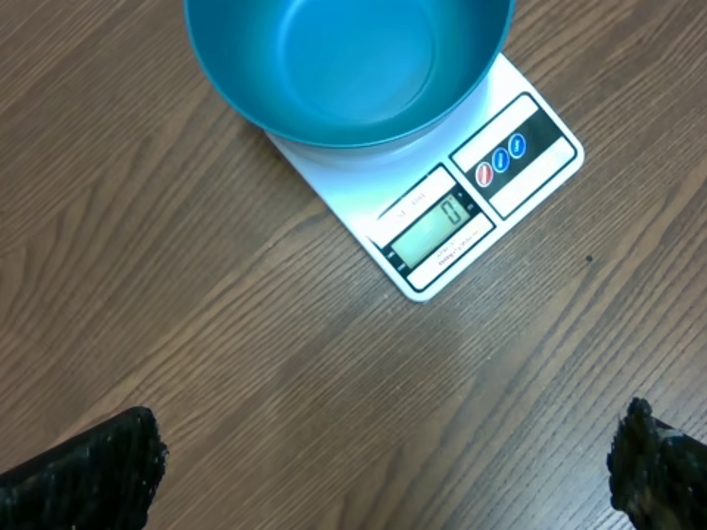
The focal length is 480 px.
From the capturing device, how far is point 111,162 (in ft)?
1.195

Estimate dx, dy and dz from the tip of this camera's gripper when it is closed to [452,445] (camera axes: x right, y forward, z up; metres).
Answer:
(0.059, 0.217, -0.086)

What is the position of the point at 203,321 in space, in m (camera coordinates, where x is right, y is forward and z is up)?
(-0.103, 0.343, -0.039)

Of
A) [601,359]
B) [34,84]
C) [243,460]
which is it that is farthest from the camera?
[34,84]

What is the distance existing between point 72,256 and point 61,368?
0.080m

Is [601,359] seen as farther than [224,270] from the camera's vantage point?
No

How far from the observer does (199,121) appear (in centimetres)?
35.8

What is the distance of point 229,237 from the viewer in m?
0.346

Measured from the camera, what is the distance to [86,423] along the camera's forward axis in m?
0.349

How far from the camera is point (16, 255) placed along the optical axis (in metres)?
0.368

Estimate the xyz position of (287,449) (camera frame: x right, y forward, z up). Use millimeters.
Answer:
(-44, 327, -125)

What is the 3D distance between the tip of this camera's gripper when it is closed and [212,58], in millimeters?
230

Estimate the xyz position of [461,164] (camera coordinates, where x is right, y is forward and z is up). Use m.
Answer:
(0.071, 0.308, 0.066)

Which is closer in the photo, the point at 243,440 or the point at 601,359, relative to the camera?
the point at 601,359

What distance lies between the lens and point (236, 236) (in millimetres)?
346

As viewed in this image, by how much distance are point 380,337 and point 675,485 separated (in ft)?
0.834

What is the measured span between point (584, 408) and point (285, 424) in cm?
20.0

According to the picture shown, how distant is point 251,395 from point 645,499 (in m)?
0.284

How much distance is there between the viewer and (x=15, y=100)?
380 mm

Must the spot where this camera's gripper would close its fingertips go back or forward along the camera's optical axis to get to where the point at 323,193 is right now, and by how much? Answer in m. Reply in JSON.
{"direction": "forward", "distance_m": 0.221}

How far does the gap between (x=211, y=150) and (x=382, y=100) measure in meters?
0.132

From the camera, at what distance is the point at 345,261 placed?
1.093 ft

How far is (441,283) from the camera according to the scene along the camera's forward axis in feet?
1.013

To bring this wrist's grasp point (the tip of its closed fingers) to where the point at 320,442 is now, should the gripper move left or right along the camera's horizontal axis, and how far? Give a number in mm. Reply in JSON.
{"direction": "left", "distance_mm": 29}

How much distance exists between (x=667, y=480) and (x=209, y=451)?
0.313 meters

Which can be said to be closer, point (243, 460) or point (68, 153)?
point (243, 460)

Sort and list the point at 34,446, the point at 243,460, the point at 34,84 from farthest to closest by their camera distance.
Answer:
the point at 34,84
the point at 34,446
the point at 243,460
